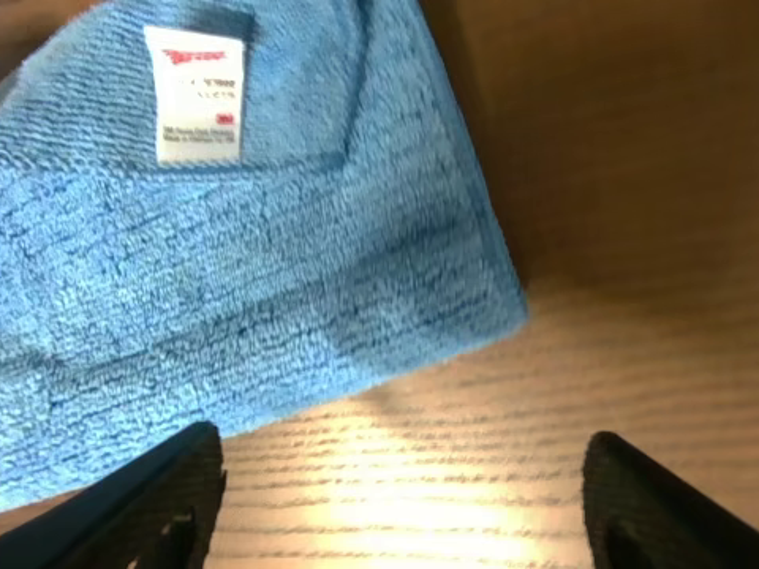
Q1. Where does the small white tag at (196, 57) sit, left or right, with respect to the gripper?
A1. left

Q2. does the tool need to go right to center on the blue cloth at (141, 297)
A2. no

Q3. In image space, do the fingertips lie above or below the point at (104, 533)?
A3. above

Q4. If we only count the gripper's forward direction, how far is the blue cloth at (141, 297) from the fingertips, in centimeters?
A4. 6.6 cm

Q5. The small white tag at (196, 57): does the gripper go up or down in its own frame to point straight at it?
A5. up

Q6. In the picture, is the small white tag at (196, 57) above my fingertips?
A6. yes

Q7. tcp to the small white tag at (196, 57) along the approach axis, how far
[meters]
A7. 0.059 m

